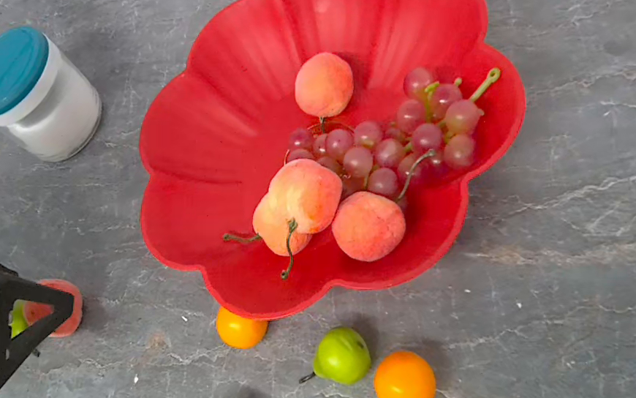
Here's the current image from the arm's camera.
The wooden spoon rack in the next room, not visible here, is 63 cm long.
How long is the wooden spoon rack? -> 63 cm
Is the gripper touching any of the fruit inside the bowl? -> No, the gripper is off to the left and isn't touching any fruit in the bowl.
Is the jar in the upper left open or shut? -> Shut
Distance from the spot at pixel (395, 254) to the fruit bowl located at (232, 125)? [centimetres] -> Roughly 17.7 centimetres in a straight line.
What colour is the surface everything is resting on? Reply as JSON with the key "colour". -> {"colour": "grey"}
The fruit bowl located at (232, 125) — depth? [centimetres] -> The depth is 39.2 centimetres.
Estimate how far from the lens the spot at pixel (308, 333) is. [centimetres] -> 30.9 centimetres or so.
